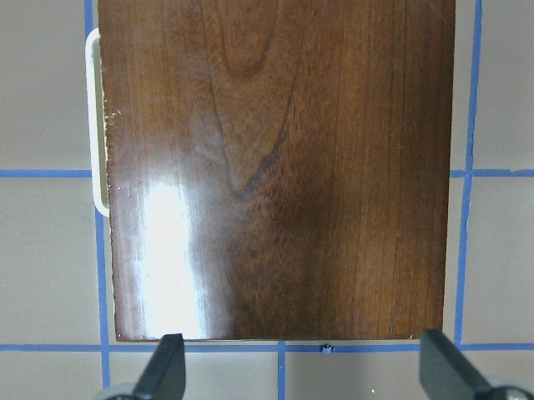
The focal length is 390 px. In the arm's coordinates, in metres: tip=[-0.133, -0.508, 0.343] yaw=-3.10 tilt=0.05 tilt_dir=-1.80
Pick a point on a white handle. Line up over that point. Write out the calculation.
White handle: pixel (93, 122)
Going straight down, the gripper lands at: (284, 263)
Gap right in the image ≈ -0.170 m
Gap up in the image ≈ 0.121 m
Image right, in the arm's axes = (cos(yaw), sin(yaw)) = (cos(-3.10), sin(-3.10)) = (-0.999, -0.042)
Image up, in the arm's axes = (-sin(yaw), cos(yaw)) = (0.042, -0.999)
Move = gap right × image right + gap up × image up = -0.170 × (-0.999, -0.042) + 0.121 × (0.042, -0.999) = (0.175, -0.114) m
New position = tip + move = (-0.133, -0.508) + (0.175, -0.114) = (0.042, -0.622) m
Length of the move = √(0.175² + (-0.114)²) = 0.209 m
Lined up before the move (within 0.02 m)? 0.209 ≥ 0.02, so no
